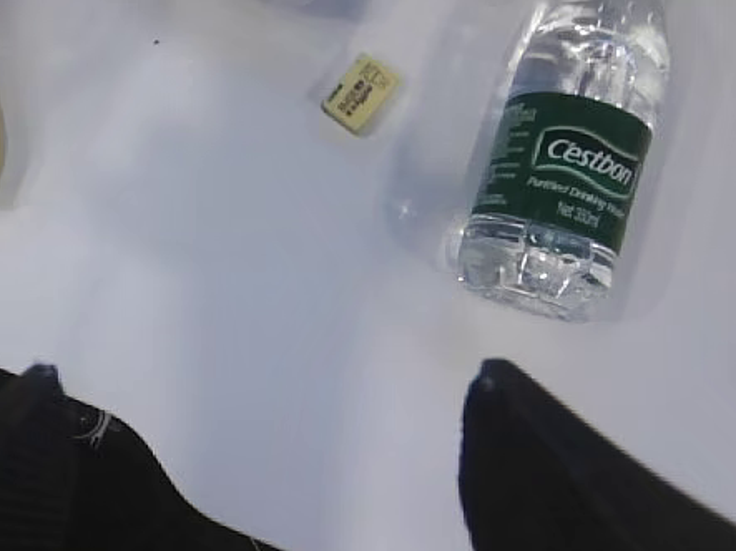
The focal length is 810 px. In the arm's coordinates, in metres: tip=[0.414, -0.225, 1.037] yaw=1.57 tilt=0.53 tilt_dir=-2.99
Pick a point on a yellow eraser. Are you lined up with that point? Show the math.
Yellow eraser: at (368, 87)
Spot straight below the gripper: (300, 322)
Error right in the picture ~ 0.033 m
Error up in the picture ~ 0.108 m
Picture right, in the arm's axes = (cos(yaw), sin(yaw)) = (cos(1.57), sin(1.57)) = (0.001, 1.000)
Picture up, in the arm's axes = (-sin(yaw), cos(yaw)) = (-1.000, 0.001)
Move = error right * picture right + error up * picture up = 0.033 * (0.001, 1.000) + 0.108 * (-1.000, 0.001) = (-0.108, 0.033) m
Goal = tip + move = (0.414, -0.225) + (-0.108, 0.033) = (0.306, -0.192) m
Length of the move = sqrt((-0.108)**2 + 0.033**2) = 0.113 m
Lined up (within 0.02 m)? 0.113 >= 0.02, so no
